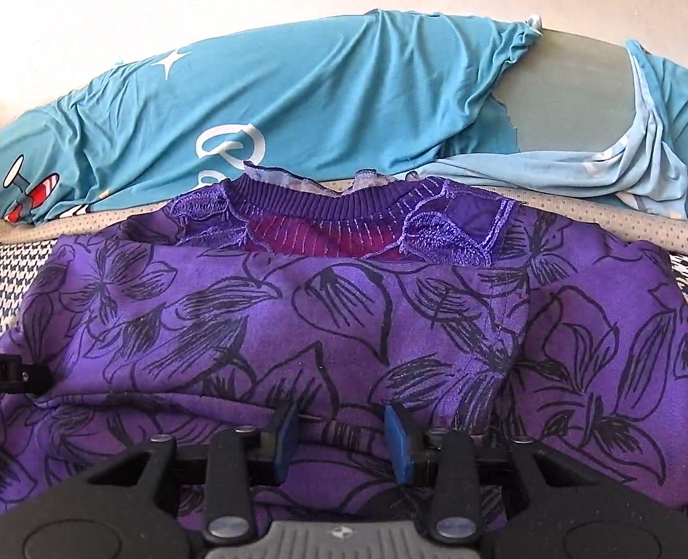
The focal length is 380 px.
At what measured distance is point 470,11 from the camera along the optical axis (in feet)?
1.022

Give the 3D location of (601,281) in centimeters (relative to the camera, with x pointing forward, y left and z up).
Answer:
(18.3, -14.5, 0.3)

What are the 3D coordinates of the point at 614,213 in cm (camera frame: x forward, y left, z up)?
(25.7, -22.0, 6.1)

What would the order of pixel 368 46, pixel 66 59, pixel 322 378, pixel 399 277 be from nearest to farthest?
pixel 322 378
pixel 399 277
pixel 368 46
pixel 66 59

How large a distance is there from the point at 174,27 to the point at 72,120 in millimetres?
168

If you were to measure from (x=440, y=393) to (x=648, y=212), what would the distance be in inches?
10.92

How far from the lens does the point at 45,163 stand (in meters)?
0.391

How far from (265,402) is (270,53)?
303mm

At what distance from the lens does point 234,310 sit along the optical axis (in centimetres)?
20.0

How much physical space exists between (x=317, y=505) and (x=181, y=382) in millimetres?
86

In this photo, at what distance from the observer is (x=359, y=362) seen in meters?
0.171

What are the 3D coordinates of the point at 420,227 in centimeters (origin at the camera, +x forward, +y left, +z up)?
(24.7, -5.0, 3.4)

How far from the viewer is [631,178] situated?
0.823 feet

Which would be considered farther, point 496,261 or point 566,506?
point 496,261

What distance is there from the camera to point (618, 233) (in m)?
0.254

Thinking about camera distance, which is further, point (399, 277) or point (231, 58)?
point (231, 58)

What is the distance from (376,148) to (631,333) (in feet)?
0.793

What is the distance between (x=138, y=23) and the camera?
367mm

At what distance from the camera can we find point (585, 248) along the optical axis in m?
0.206

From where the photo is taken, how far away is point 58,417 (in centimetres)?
16.4

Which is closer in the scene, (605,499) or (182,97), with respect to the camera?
(605,499)

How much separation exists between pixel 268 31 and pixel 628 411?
400 mm

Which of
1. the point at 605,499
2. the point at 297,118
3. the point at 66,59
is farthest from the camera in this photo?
the point at 66,59
